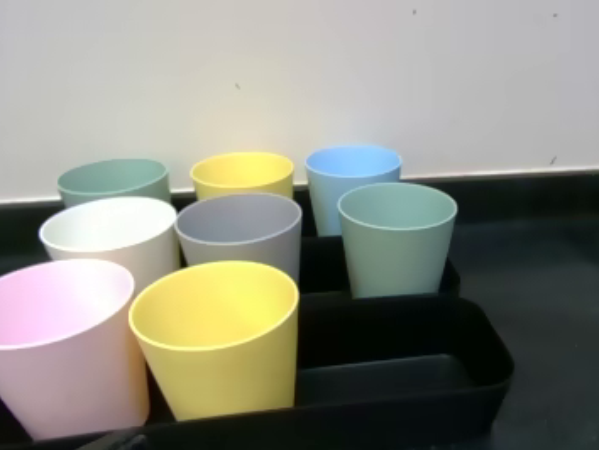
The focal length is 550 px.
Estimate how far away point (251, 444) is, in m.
0.270
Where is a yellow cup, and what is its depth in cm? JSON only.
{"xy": [214, 318], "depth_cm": 29.5}
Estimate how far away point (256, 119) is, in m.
0.463
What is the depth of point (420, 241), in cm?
33.4
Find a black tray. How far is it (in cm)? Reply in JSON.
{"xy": [405, 362], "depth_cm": 35.4}
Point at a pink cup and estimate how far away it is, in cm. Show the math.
Location: (41, 323)
Opposite edges: (37, 265), (59, 435)
Span in the image = sqrt((59 - 37)^2 + (435 - 265)^2) = 171 px
Real span: about 8.4 cm
Distance = focal length * real span / span in the image = 550 * 8.4 / 171 = 27.0 cm
